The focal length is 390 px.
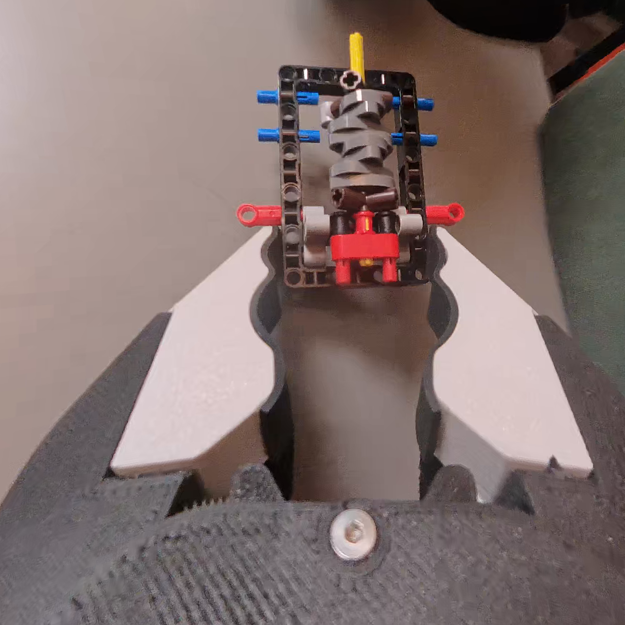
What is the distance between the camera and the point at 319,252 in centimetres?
13.6

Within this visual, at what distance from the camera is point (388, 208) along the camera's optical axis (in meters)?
0.13

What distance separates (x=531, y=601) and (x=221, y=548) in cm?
3.7

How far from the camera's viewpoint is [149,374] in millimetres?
83

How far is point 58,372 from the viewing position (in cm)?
12.9

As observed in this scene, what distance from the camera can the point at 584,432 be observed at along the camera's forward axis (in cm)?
6.5

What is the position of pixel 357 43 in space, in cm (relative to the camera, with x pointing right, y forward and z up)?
(1.8, 13.5, 10.3)

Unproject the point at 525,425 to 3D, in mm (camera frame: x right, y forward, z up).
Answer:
(38, 67, -19)

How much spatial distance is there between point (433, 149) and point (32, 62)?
0.18 metres

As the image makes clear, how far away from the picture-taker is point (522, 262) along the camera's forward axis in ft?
0.74

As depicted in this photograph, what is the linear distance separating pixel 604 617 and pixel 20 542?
0.07 m

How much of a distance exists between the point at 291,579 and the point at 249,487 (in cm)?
1.5

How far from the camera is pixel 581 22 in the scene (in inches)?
50.70

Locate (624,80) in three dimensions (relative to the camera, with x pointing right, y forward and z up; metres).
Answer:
(0.190, 0.200, 0.141)

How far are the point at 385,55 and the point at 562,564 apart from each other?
0.25 metres

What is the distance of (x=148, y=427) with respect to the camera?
0.07 m

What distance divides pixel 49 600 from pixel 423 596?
0.04 m

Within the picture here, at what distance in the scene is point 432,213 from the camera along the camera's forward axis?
5.71 inches
